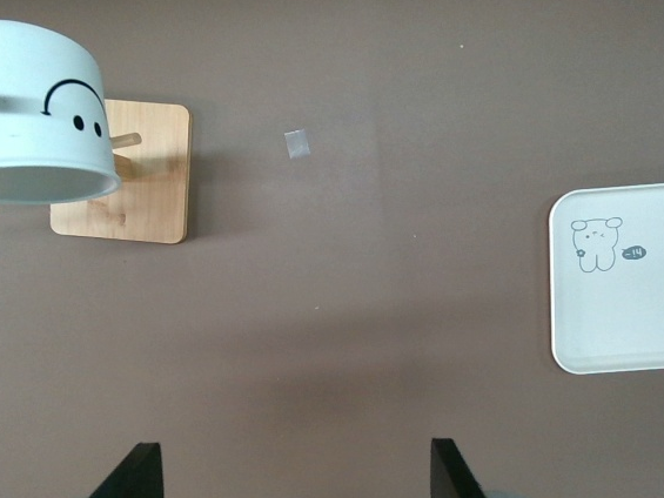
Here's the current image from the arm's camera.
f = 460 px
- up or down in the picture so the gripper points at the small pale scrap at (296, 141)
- Up.
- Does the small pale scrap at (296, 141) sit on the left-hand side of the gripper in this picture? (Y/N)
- Y.
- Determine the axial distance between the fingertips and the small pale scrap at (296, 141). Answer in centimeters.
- 38.2 cm.
